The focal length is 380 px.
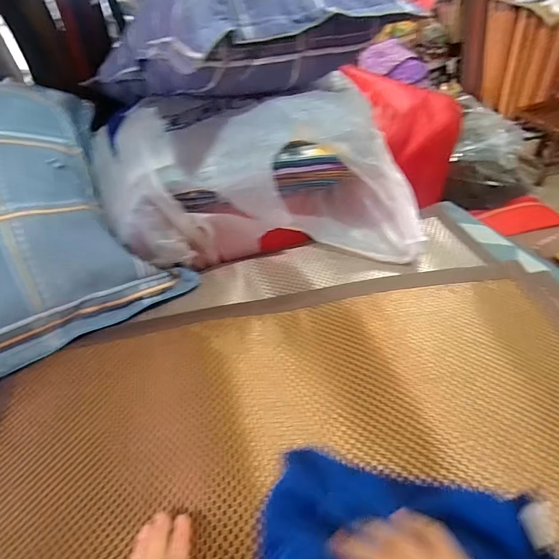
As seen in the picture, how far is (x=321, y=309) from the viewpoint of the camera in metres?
0.55

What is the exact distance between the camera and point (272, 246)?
680 millimetres

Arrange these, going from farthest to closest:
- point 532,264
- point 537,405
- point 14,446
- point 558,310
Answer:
point 532,264 → point 558,310 → point 14,446 → point 537,405

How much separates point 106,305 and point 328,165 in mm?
397

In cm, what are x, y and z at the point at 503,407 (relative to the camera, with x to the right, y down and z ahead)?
(24.5, 14.0, 42.1)

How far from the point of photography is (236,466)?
15.56 inches

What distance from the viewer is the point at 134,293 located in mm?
593

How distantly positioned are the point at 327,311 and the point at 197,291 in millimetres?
221

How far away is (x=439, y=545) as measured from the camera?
31.9 centimetres

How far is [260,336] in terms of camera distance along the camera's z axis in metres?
0.53

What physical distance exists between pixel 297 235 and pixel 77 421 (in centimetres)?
43.1

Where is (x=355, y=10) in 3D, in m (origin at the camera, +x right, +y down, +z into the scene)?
(0.105, -0.371, 0.531)

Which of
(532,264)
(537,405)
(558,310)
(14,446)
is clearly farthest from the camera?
(532,264)

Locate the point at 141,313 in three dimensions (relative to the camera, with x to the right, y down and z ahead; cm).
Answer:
(-21.4, 5.2, 59.7)

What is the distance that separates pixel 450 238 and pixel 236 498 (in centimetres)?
51.4

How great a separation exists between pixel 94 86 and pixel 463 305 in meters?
0.94

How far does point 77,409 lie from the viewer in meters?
0.49

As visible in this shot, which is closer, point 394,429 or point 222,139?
point 394,429

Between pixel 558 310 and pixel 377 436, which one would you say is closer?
pixel 377 436

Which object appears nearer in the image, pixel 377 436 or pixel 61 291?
pixel 377 436

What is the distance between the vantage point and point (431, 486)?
0.38 metres

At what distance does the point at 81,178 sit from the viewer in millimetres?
647

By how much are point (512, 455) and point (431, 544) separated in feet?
0.43
